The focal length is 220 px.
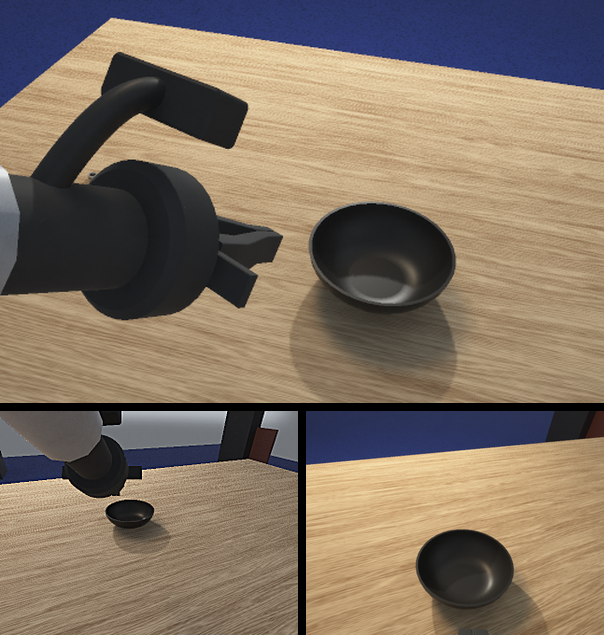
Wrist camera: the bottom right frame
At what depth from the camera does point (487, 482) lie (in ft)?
1.88

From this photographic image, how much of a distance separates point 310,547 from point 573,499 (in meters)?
0.57

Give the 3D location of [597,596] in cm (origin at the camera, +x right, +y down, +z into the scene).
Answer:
(21.4, 11.1, 31.3)

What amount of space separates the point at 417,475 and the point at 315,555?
0.31 metres

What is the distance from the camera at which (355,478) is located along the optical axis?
1.806ft

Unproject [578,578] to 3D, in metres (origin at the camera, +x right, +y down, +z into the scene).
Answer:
(0.200, 0.090, 0.338)

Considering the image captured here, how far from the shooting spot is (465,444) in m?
2.76

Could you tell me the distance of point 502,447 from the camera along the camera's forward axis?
30.82 inches

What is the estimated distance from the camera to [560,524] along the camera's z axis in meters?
0.45

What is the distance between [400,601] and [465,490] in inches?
12.41

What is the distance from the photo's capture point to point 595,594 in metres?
0.32

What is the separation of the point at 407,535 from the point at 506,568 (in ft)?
0.62

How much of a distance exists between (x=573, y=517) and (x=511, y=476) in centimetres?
21.3

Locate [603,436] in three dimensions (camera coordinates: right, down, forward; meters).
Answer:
(1.465, -0.851, 2.044)

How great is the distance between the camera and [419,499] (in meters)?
0.49

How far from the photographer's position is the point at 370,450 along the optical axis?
95.38 inches
